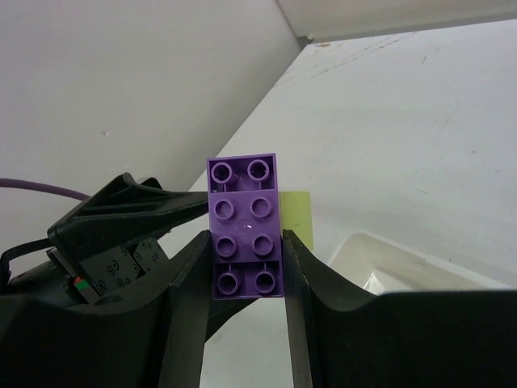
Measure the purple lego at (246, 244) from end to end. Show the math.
Physical span ≈ 6.2 cm
Edge pixels: (241, 156), (249, 297)
Span in pixels = sqrt((249 - 241)^2 + (297 - 156)^2) = 141 px
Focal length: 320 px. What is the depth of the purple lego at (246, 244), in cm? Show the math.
Depth = focal length * physical span / span in pixels = 320 * 6.2 / 141 = 14.1 cm
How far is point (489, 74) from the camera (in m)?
0.370
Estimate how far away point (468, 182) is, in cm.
31.1
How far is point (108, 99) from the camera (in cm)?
56.4
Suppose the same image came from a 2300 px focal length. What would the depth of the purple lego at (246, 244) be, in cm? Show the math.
Depth = focal length * physical span / span in pixels = 2300 * 6.2 / 141 = 101.1 cm
